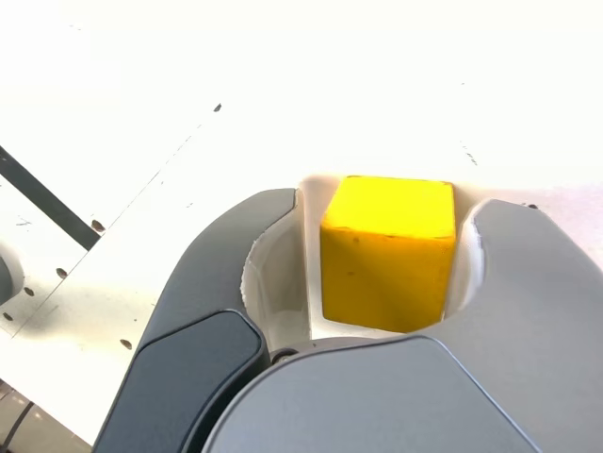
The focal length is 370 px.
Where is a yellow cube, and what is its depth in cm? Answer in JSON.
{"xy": [388, 253], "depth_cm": 10.9}
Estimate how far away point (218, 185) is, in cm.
16.7
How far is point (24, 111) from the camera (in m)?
0.180
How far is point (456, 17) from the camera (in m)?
0.109
